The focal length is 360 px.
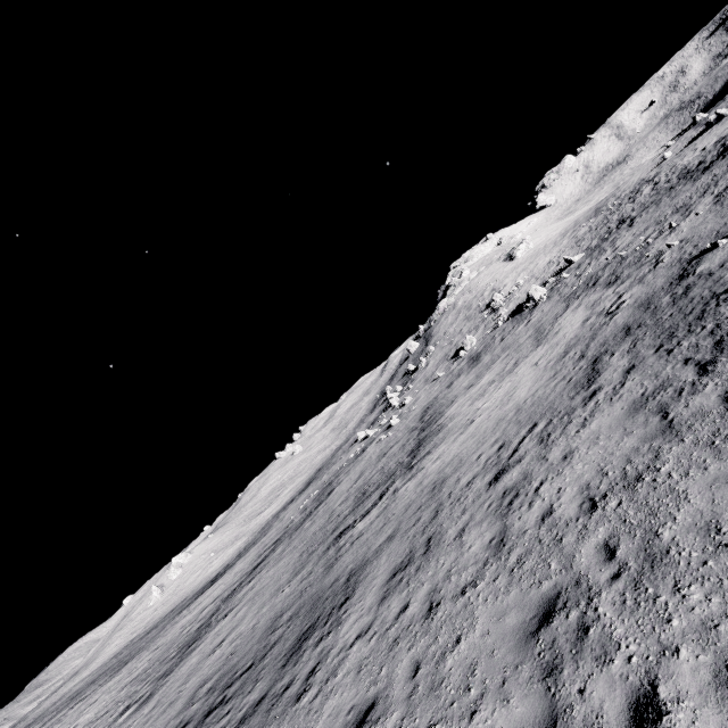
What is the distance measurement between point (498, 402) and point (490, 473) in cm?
702

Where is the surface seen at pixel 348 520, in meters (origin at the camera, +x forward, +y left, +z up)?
(19.94, 0.84, -8.57)

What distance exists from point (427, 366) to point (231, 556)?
43.8 m

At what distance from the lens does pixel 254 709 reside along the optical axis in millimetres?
10070

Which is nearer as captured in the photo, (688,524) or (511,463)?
(688,524)

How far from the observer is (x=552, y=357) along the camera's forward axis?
17.6 m

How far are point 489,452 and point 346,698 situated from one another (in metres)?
8.46

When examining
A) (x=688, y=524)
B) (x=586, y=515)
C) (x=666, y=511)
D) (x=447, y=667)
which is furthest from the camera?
(x=586, y=515)

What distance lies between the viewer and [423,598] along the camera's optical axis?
8508 mm

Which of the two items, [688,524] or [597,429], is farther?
[597,429]

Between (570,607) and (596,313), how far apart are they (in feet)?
54.0

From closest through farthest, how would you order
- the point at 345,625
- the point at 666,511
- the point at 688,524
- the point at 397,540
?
the point at 688,524 < the point at 666,511 < the point at 345,625 < the point at 397,540

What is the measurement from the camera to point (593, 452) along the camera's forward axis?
845 centimetres

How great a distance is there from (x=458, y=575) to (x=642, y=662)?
441 cm

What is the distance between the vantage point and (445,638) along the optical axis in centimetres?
690

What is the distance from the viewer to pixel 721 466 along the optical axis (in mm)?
5617

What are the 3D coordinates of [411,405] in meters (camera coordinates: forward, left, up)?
(42.62, -5.53, -4.86)

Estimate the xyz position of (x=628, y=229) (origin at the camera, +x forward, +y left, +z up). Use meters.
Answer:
(30.05, -21.83, 11.13)

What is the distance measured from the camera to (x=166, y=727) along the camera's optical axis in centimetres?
1390

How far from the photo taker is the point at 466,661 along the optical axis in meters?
6.08

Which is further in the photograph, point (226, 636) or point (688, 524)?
point (226, 636)

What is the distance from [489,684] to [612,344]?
12.5 meters

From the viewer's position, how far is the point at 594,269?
27.3 m
